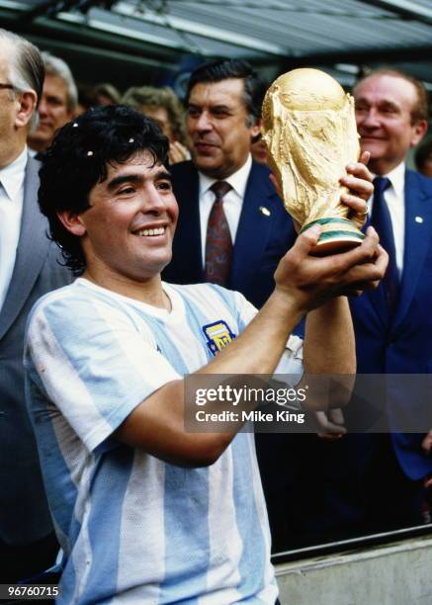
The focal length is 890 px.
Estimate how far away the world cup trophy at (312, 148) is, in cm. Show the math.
Opposite edges: (300, 68), (326, 251)
True span ≈ 37.8 cm
Span in the image = √((326 - 300)² + (251 - 68)²) = 185 px
Depth = focal length · true span / span in the image = 890 · 37.8 / 185 = 181.8 cm
